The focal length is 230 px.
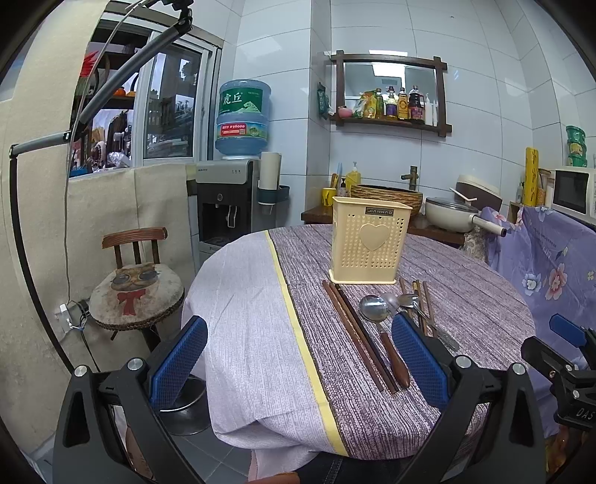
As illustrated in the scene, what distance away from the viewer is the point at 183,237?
1.029 metres

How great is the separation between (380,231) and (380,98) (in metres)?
1.171

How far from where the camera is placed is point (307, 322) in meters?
0.309

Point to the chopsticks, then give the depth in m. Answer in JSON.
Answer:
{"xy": [363, 333], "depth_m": 0.286}

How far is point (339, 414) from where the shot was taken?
0.171 meters

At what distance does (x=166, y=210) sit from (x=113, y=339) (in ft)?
2.009

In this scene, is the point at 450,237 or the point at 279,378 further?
the point at 450,237

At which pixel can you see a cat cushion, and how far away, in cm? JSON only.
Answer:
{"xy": [136, 290], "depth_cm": 52.1}

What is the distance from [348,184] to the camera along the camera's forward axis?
1.321 metres

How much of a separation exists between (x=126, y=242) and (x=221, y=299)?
0.570 m

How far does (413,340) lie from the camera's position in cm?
8.5

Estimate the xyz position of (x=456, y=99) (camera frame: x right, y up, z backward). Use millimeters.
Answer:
(992, 950, -942)

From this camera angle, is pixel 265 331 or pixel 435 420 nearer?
pixel 435 420

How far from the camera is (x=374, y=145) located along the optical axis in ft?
4.154

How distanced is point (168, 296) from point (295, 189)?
814 mm

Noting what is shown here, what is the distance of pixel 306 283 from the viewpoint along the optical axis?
0.418 metres

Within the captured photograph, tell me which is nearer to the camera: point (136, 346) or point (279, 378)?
point (279, 378)

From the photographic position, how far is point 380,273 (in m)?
0.417

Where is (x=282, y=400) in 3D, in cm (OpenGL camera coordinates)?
(-1.6, -14.5, -18.7)

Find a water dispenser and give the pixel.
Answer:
[231,201]
